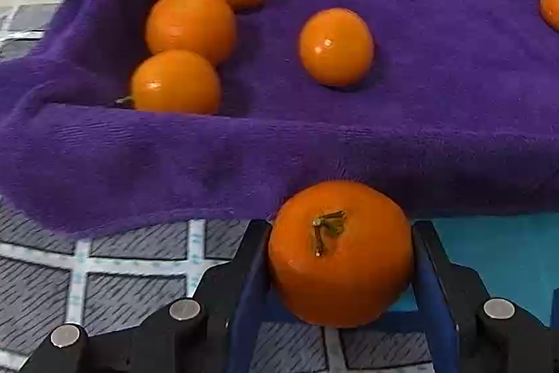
Question: To shove the purple towel seen at (414, 78) toward the middle of the image, which side of it do you press on, left or right?
Answer: Right

Question: Nudging the purple towel seen at (414, 78) so it sits nearer the image's vertical centre line means moving it which way, right or left?
Answer: Left

